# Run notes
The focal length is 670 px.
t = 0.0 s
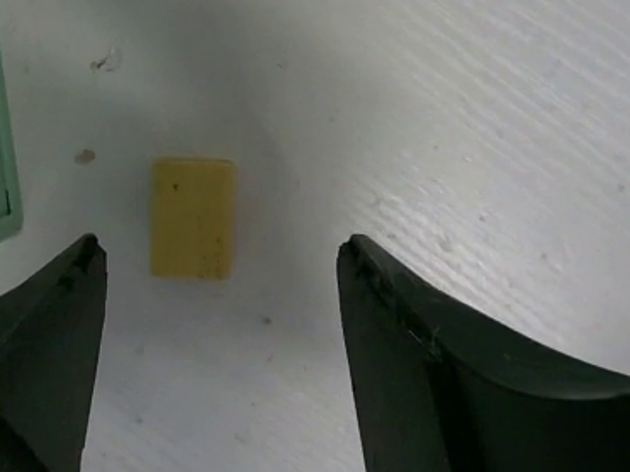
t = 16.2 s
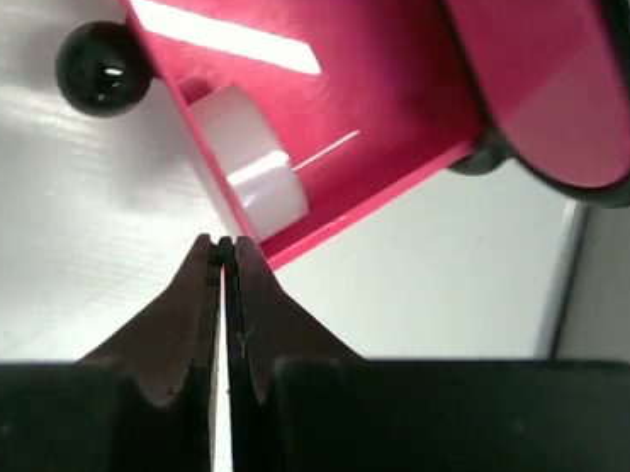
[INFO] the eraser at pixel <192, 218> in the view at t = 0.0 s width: 0.9 in
